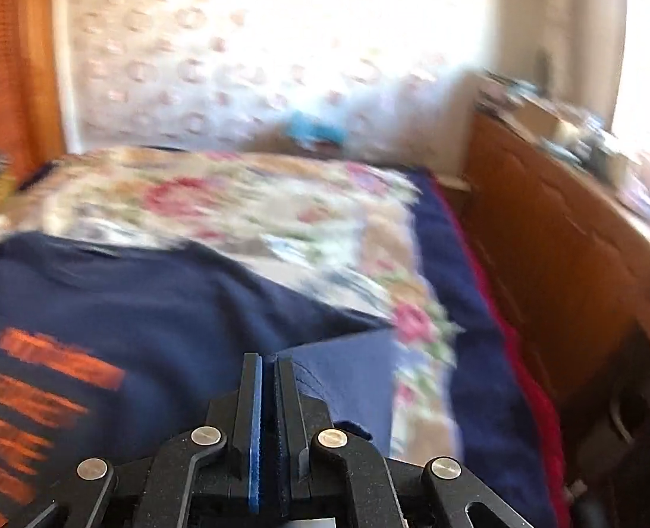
1. Compare the depth of pixel (354, 232) and the shirt seen at (132, 304). Which is farther?
pixel (354, 232)
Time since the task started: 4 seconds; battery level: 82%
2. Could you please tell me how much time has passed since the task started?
4 seconds have passed since the task started.
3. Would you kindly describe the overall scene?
A black gripper is holding part of a garment spread out on a bed with floral bedding. A wooden piece of furniture with assorted items on top stands to the right, and a patterned surface is brightly lit in the background.
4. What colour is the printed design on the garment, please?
Orange-red
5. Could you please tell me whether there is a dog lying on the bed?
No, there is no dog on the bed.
